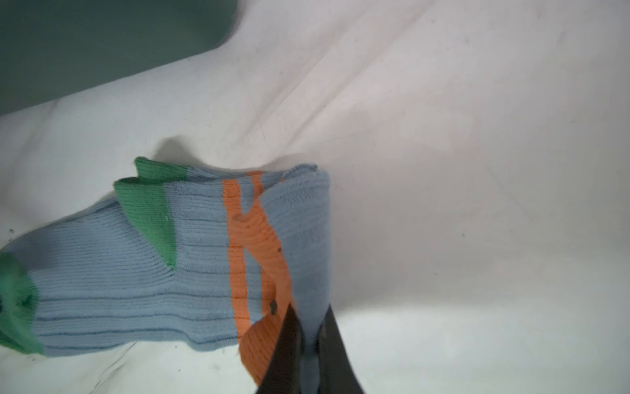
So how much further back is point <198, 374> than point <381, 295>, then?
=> 2.4 centimeters
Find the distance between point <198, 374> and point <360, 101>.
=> 18.5 centimeters
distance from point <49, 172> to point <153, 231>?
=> 9.3 centimeters
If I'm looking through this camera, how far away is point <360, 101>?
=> 11.0 centimeters
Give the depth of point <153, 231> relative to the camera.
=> 12.0 centimeters
